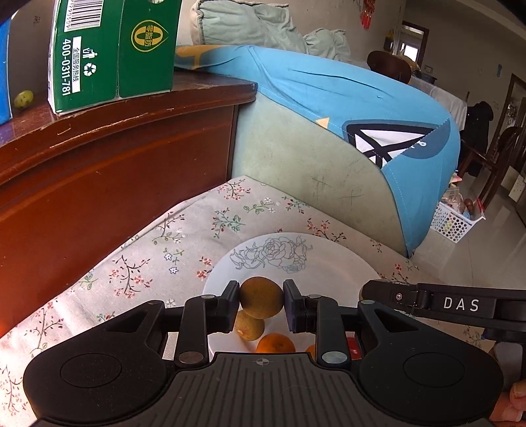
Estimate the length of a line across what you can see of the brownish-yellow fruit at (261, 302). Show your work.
Real size ≈ 2.5 cm
Edge pixels: (261, 277), (261, 319)
Apparent size = 319 - 277 = 42 px
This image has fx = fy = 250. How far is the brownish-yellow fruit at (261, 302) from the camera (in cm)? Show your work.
Depth = focal length * real size / apparent size = 250 * 2.5 / 42 = 14.9 cm
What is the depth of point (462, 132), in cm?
156.4
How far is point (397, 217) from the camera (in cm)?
29.1
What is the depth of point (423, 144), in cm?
23.2
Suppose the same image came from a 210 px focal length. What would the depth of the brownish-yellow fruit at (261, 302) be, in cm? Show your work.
Depth = focal length * real size / apparent size = 210 * 2.5 / 42 = 12.5 cm
